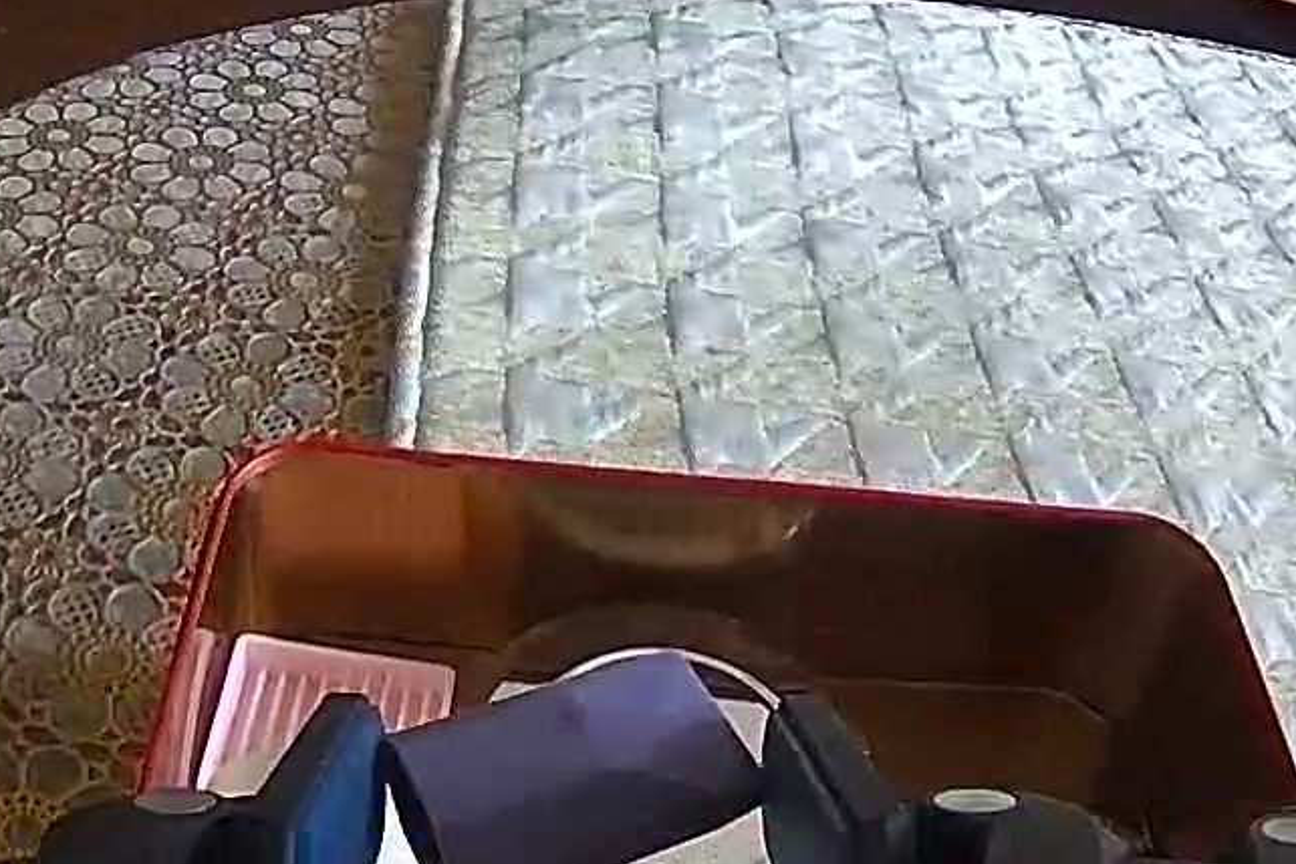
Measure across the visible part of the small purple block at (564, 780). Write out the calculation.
Real span: about 3.3 cm
Endpoints: (408, 836), (728, 723)
Apparent span = sqrt((728 - 408)^2 + (836 - 723)^2) = 339 px
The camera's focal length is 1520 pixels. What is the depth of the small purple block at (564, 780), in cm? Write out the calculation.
Distance from the camera = focal length * real span / apparent span = 1520 * 3.3 / 339 = 14.8 cm
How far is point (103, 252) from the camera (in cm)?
40.1
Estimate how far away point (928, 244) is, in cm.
44.2
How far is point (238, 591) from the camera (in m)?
0.262
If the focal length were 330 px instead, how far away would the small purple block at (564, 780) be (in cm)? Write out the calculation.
Distance from the camera = focal length * real span / apparent span = 330 * 3.3 / 339 = 3.2 cm
